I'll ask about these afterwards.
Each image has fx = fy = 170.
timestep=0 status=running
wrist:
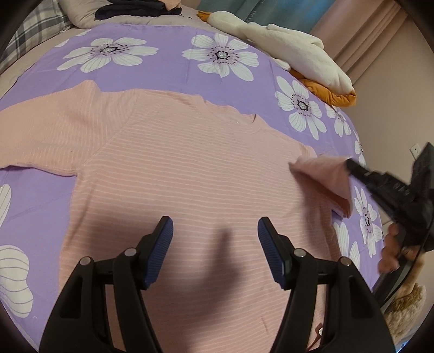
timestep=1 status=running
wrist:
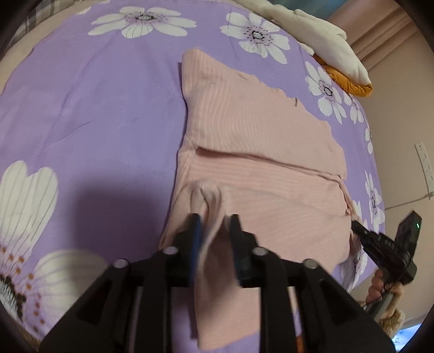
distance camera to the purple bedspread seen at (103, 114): 12 cm.
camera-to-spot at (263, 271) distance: 7 cm.
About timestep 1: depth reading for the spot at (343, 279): 20 cm.
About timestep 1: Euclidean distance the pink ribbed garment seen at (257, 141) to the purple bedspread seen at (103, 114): 17 cm.
